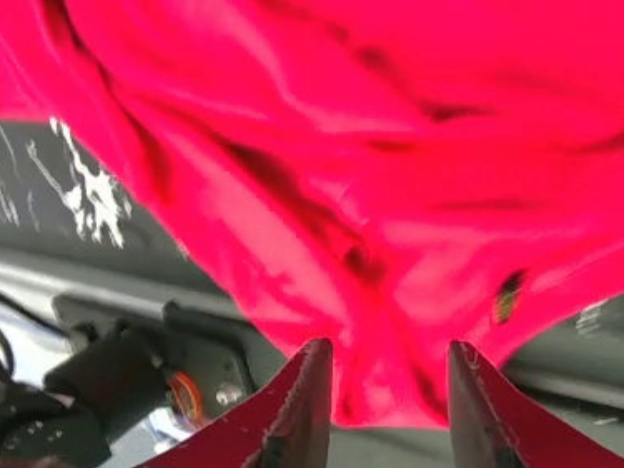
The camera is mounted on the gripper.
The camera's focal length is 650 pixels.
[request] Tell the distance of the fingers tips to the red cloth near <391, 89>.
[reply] Roughly 120 millimeters.
